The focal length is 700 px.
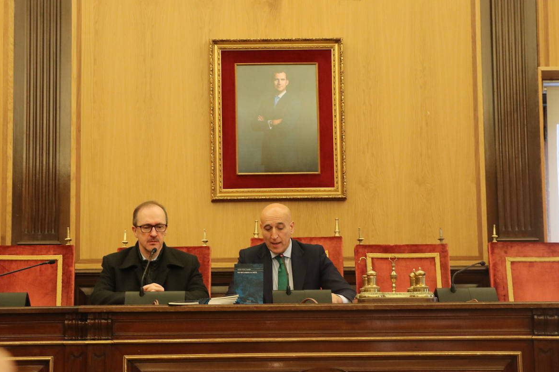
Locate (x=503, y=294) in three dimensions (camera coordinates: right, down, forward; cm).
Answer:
(135, 65, 422)

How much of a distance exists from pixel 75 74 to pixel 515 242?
3.27m

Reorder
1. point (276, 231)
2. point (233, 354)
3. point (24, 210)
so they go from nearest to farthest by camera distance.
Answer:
point (233, 354), point (276, 231), point (24, 210)

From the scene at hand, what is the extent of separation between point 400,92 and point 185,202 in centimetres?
178

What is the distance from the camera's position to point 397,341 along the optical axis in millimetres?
2796

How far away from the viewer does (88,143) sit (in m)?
5.10

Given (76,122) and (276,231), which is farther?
(76,122)

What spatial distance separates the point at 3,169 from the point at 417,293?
3317 millimetres

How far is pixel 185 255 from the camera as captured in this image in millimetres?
3870

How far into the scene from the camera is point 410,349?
2.78 m

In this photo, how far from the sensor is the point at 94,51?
16.9 feet

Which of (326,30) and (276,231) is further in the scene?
(326,30)

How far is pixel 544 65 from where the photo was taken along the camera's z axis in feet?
17.0

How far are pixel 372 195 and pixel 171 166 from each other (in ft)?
4.86

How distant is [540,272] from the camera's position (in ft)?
13.9

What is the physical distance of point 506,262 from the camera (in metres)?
4.25

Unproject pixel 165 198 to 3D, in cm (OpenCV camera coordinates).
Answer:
(-83, 9, 509)

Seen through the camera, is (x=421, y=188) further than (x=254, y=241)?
Yes

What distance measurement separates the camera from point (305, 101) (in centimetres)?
516

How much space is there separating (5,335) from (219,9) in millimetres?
3133

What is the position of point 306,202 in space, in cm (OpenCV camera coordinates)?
(20, 12, 511)

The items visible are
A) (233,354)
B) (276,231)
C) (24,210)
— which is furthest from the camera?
(24,210)

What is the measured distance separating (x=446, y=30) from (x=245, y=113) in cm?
161
